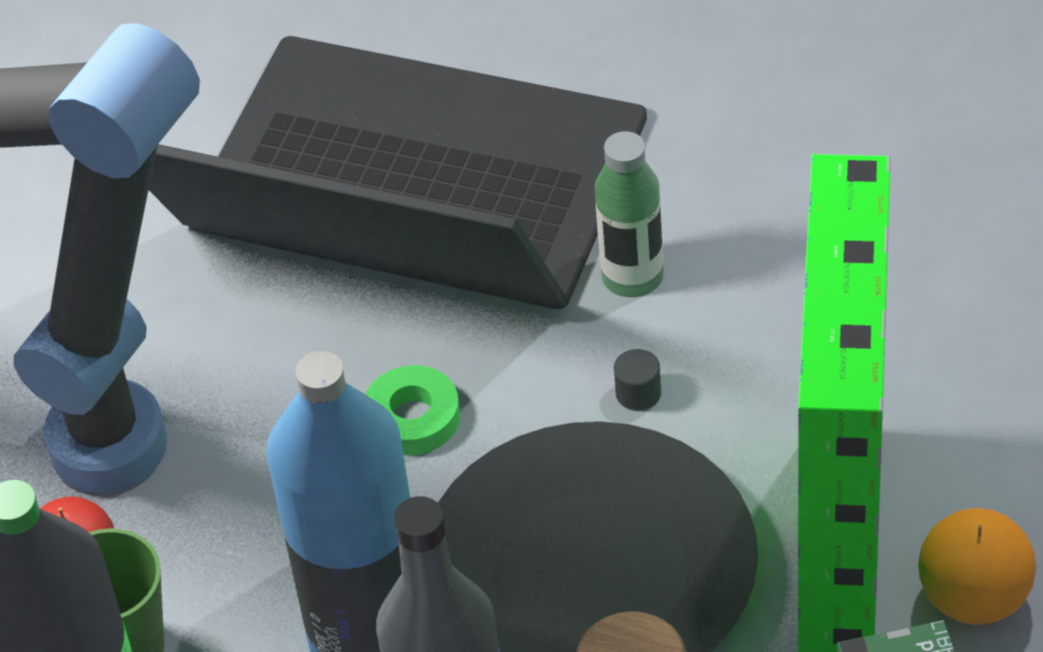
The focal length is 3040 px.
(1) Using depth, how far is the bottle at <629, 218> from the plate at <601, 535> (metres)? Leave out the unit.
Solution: 0.25
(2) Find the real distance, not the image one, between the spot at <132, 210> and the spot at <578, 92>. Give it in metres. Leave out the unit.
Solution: 0.57
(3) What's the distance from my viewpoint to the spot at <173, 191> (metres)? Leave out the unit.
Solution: 2.32
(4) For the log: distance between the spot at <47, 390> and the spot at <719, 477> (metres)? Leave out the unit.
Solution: 0.49
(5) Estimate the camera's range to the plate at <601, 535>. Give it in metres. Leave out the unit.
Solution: 2.20
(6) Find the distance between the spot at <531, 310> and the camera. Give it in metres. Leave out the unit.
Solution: 2.34
